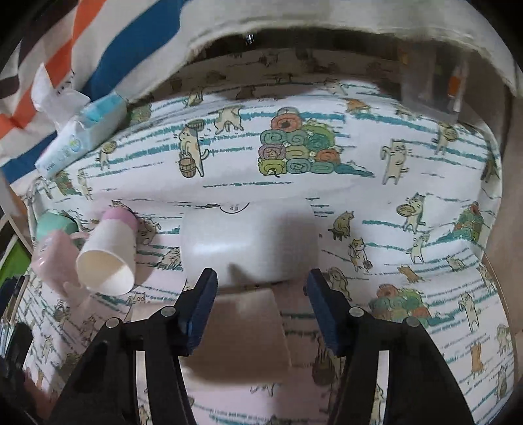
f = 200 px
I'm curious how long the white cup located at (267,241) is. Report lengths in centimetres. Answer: 11
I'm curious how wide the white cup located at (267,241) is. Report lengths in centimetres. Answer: 7
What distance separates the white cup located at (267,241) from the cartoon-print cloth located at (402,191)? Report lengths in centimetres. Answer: 16
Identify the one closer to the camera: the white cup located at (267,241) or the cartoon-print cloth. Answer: white cup
